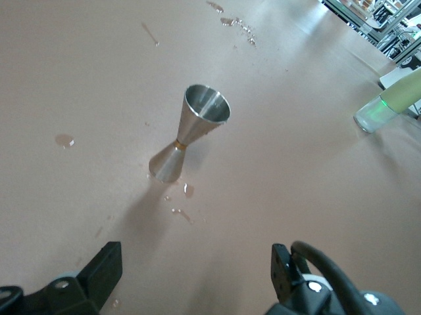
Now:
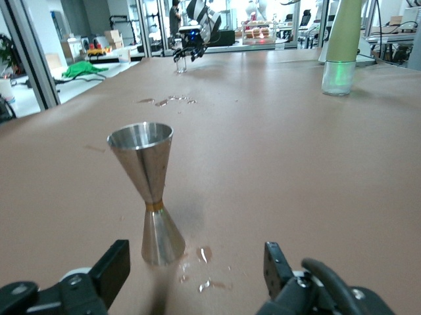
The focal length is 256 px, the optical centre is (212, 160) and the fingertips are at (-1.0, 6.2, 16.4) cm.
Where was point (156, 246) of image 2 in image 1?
[162, 166]
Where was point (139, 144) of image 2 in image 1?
[201, 103]
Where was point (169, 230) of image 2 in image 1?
[177, 164]
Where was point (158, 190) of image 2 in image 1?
[190, 141]
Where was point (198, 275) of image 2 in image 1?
[177, 202]
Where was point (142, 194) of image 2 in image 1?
[179, 135]
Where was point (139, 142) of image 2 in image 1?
[203, 101]
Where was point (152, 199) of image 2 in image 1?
[182, 142]
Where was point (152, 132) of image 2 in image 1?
[217, 102]
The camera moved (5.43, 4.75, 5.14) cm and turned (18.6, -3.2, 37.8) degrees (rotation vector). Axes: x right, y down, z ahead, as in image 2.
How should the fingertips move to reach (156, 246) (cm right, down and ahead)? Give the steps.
Same point in image 1: (162, 166)
Lens distortion: small
Without the rotation = (162, 166) rotated by (-18.6, 3.2, -37.8) degrees = (216, 274)
Parallax in x = 216 - 156 = 60 px
Pixels from centre = 216 - 212 = 4 px
Depth = (focal length * move right - pixels from centre * move ahead) / parallax = (256 * 5.43 - 4 * 5.14) / 60 = (1390.08 - 20.56) / 60 = 1369.52 / 60 = 22.8 cm
Right of the camera = (x - centre x) * depth / focal length = (156 - 212) * 22.8 / 256 = -5.0 cm
Down from the camera = (y - centre y) * depth / focal length = (246 - 160) * 22.8 / 256 = 7.7 cm
From the fingertips = (right, down, depth) - fingertips = (-5.0, 7.7, 22.8) - (-1.0, 6.2, 16.4) = (-4.0, 1.5, 6.4) cm
Between the fingers? no
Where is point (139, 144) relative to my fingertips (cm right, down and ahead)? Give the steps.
Same point in image 1: (201, 103)
Lens distortion: small
Without the rotation = (201, 103) rotated by (-18.6, 3.2, -37.8) degrees = (209, 195)
Parallax in x = 209 - 139 = 70 px
Pixels from centre = 209 - 212 = -3 px
Depth = (focal length * move right - pixels from centre * move ahead) / parallax = (256 * 5.43 - (-3) * 5.14) / 70 = (1390.08 - (-15.42)) / 70 = 1405.5 / 70 = 20.1 cm
Right of the camera = (x - centre x) * depth / focal length = (139 - 212) * 20.1 / 256 = -5.7 cm
Down from the camera = (y - centre y) * depth / focal length = (144 - 160) * 20.1 / 256 = -1.3 cm
From the fingertips = (right, down, depth) - fingertips = (-5.7, -1.3, 20.1) - (-1.0, 6.2, 16.4) = (-4.7, -7.5, 3.7) cm
Between the fingers? no
